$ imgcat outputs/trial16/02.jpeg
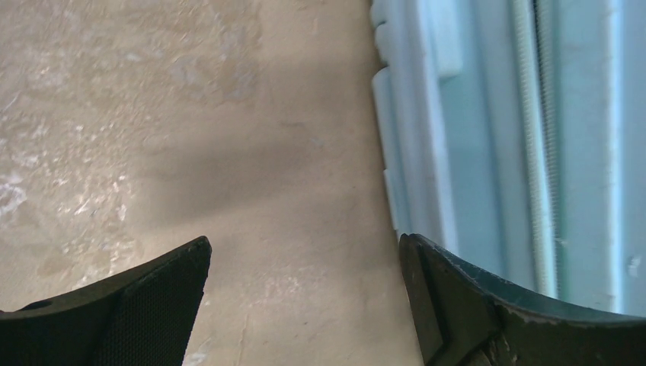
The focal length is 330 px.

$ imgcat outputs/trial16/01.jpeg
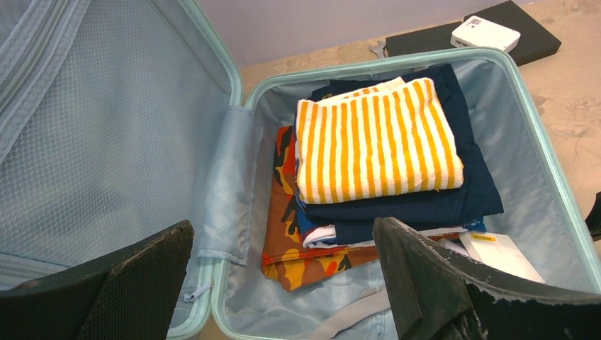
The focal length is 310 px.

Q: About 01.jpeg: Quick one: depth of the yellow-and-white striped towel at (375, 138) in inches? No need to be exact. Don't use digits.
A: sixteen inches
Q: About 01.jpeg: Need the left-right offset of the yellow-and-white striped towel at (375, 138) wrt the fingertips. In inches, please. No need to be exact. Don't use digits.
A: four inches right
